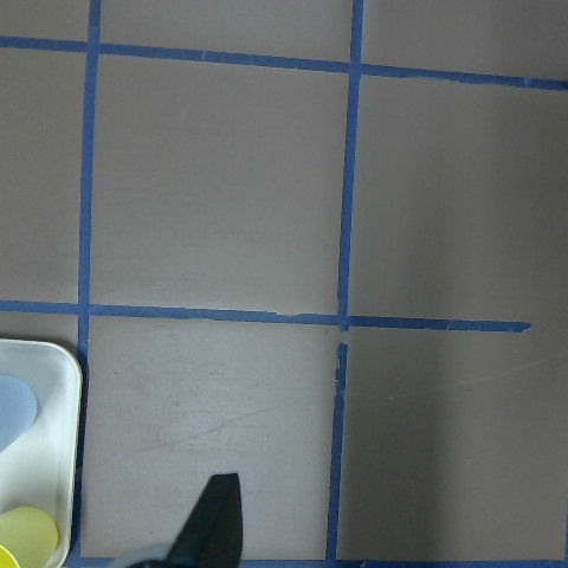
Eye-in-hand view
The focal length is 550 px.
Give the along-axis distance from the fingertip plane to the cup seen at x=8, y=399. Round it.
Approximately 29 cm.

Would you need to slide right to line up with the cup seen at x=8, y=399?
no

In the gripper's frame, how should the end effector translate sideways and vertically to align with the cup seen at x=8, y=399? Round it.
Left by 31 cm; down by 7 cm.

